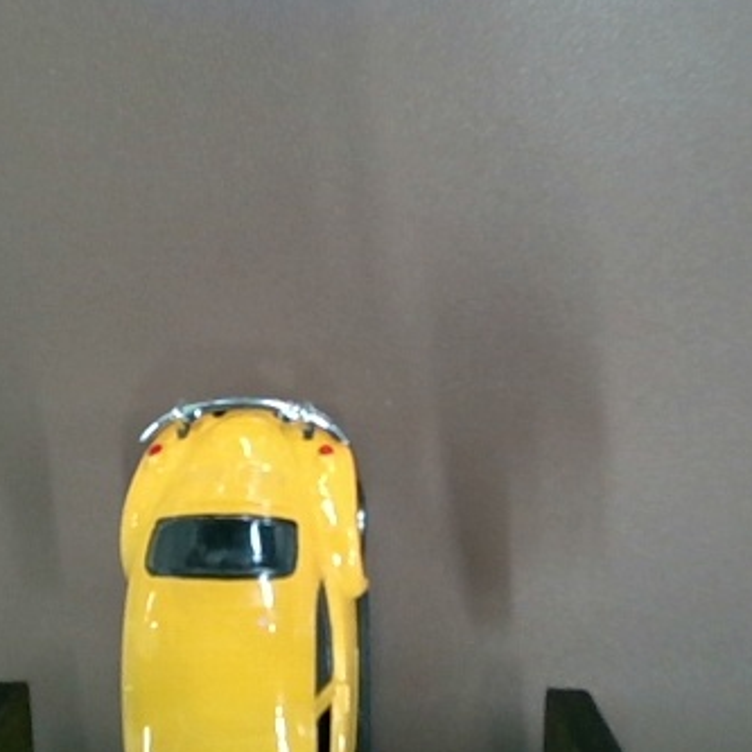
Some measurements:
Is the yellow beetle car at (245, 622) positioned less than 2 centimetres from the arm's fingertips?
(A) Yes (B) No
(B)
